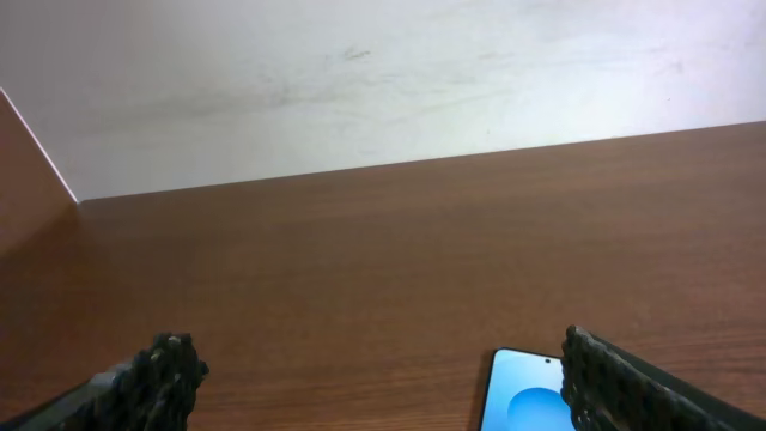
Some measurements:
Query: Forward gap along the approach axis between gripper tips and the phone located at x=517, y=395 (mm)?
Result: 109 mm.
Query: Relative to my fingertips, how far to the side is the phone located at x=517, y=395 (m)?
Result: Right 0.090 m.
